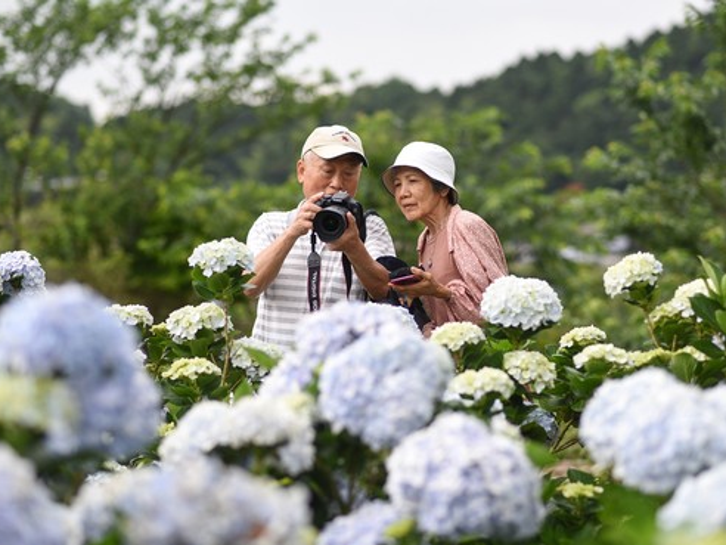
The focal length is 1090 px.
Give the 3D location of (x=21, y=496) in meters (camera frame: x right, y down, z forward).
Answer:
(-0.41, 0.27, 1.31)

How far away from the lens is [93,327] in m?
1.43

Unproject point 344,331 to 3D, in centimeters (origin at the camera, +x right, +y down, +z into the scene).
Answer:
(-3, 11, 194)

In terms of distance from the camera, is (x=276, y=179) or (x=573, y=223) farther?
(x=276, y=179)

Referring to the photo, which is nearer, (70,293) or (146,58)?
(70,293)

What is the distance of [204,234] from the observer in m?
14.2

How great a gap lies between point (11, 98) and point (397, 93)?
17082mm

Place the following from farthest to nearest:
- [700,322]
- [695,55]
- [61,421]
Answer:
[695,55] > [700,322] > [61,421]

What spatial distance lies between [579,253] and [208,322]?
11.2 meters

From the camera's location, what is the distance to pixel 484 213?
12973 mm

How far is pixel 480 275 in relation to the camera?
3419mm

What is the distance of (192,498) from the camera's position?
1.34m

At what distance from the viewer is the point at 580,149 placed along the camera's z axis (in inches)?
1224

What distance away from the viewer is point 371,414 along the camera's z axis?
1734mm

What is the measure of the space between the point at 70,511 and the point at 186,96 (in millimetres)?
14326

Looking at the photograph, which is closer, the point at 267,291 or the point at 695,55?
the point at 267,291

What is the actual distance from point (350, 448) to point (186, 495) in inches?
22.5

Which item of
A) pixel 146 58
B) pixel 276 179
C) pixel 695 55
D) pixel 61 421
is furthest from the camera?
pixel 276 179

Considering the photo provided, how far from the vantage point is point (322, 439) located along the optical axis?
185 centimetres

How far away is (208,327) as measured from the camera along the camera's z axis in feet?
10.3

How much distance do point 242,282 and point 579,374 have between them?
38.3 inches

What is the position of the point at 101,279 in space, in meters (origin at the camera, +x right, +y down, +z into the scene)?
(-3.40, 0.10, 14.17)

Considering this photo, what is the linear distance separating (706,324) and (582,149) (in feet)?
95.1
